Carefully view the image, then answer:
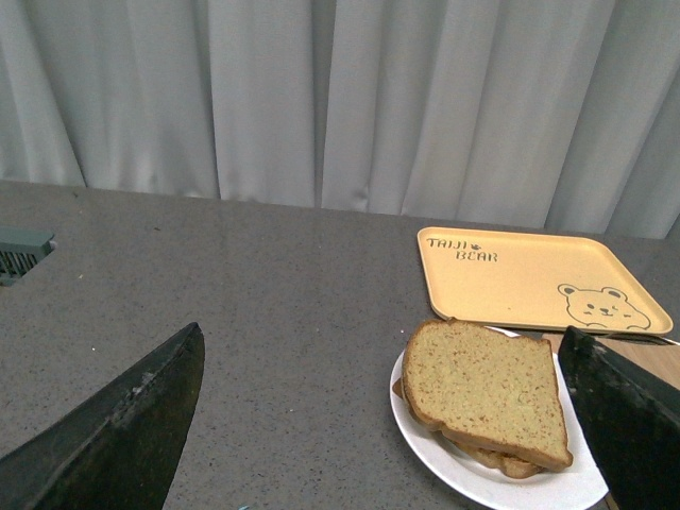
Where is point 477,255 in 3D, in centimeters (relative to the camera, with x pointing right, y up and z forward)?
(21.6, 0.9, 66.3)

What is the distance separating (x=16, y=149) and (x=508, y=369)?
0.877m

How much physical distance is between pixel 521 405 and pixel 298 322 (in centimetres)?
26.0

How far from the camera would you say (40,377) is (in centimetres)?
42.2

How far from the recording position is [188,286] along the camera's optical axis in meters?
0.559

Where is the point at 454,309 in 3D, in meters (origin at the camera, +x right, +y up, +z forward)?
(0.148, -0.062, 0.546)

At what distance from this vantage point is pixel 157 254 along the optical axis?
24.30 inches

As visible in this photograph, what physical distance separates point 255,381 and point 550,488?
0.278m

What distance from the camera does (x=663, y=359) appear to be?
0.481 metres

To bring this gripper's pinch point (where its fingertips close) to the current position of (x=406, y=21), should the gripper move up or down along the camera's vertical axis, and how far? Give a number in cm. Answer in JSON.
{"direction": "up", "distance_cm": 35.6}

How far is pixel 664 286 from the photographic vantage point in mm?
631

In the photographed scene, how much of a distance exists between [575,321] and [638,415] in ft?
1.751

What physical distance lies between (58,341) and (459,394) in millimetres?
425

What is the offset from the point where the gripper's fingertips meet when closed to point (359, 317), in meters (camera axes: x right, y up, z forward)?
(0.015, -0.051, 0.425)

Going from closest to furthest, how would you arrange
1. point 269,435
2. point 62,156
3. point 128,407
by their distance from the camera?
point 128,407
point 269,435
point 62,156

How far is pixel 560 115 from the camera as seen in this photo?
641 mm

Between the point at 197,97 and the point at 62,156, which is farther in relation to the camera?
the point at 62,156

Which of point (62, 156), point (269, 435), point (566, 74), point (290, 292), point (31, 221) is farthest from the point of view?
point (62, 156)

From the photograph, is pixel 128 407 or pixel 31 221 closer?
pixel 128 407

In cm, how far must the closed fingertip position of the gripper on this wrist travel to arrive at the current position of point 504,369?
32.1

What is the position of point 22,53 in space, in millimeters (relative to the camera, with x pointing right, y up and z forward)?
(-488, 320, 649)

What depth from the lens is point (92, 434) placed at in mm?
64

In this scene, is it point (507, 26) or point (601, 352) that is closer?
point (601, 352)

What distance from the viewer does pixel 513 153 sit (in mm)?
683

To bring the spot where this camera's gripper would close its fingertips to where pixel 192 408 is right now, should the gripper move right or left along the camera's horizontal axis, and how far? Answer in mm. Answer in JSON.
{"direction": "left", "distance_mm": 42}

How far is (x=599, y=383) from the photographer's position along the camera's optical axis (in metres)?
0.084

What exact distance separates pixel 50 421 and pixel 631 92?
84.1 centimetres
